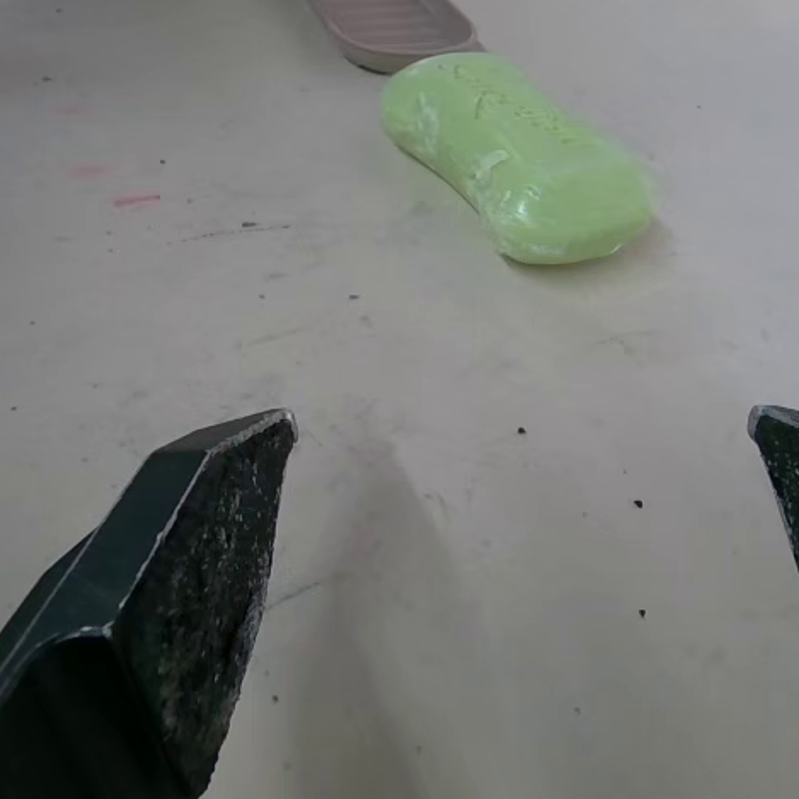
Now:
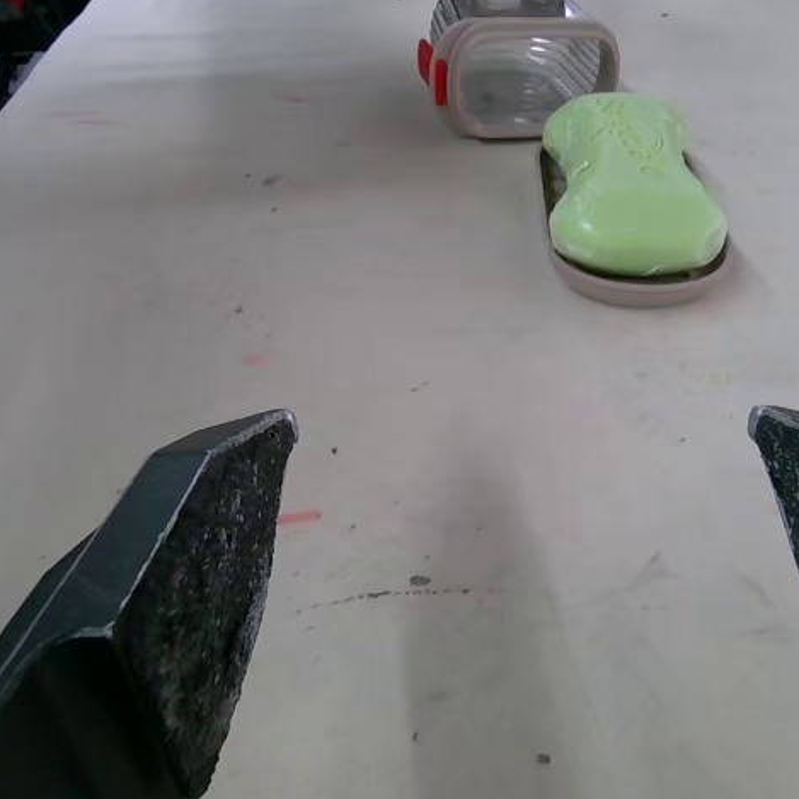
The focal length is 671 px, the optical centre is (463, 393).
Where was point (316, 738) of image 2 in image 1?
[188, 295]
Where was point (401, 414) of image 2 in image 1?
[214, 137]
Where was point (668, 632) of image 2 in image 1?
[428, 233]
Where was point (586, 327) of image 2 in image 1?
[355, 89]
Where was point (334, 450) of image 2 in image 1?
[162, 158]
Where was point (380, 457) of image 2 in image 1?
[202, 160]
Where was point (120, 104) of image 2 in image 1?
out of view
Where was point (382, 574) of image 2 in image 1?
[219, 219]
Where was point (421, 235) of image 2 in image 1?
[207, 33]
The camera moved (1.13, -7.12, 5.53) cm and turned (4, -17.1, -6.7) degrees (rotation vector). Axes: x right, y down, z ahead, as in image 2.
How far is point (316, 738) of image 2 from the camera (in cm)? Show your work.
In image 1: (188, 295)
Lens distortion: small
Corrected for the turn = (188, 295) rotated by (-4, 17.1, 6.7) degrees = (412, 330)
Shift in y = 330 - 738 = -408 px
Pixels from centre = 330 - 393 = -63 px
Depth = (focal length · move down - pixels from centre · move ahead) / shift = (671 · (-7.12) - (-63) · 5.53) / (-408) = (-4777.52 - (-348.39)) / (-408) = -4429.13 / (-408) = 10.9 cm
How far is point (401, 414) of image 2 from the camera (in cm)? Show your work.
In image 1: (214, 137)
Lens distortion: small
Corrected for the turn = (214, 137) rotated by (-4, 17.1, 6.7) degrees = (453, 188)
Shift in y = 188 - 414 = -226 px
Pixels from centre = 188 - 393 = -205 px
Depth = (focal length · move down - pixels from centre · move ahead) / shift = (671 · (-7.12) - (-205) · 5.53) / (-226) = (-4777.52 - (-1133.65)) / (-226) = -3643.87 / (-226) = 16.1 cm
